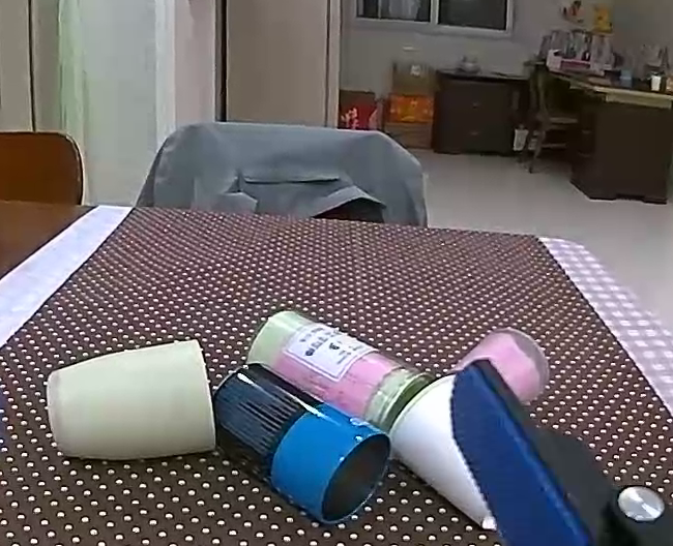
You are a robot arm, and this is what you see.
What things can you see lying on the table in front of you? Several cups on their sides and a dotted tablecloth
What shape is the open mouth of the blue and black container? Round
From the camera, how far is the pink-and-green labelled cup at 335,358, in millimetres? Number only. 446
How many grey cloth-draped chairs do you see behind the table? There is one grey cloth-draped chair behind the table.
